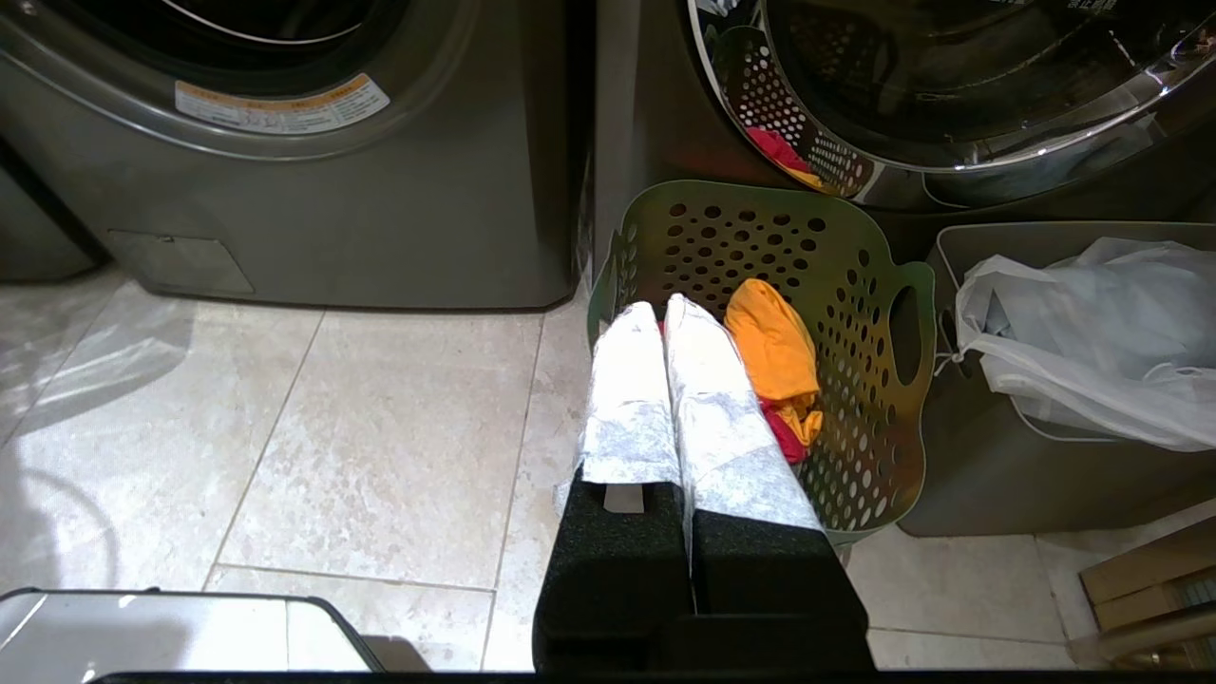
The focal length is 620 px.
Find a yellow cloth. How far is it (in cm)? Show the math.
Location: (766, 326)
Opposite edges: (746, 281), (814, 437)
Span in the image = sqrt((814 - 746)**2 + (437 - 281)**2) = 170 px
Physical span ~ 20.3 cm
Depth = focal length * physical span / span in the image = 620 * 20.3 / 170 = 74.0 cm
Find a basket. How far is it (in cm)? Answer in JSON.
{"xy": [707, 236], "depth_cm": 72.1}
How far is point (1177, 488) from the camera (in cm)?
66.1
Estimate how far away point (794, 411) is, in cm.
71.8
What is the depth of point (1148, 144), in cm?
58.9
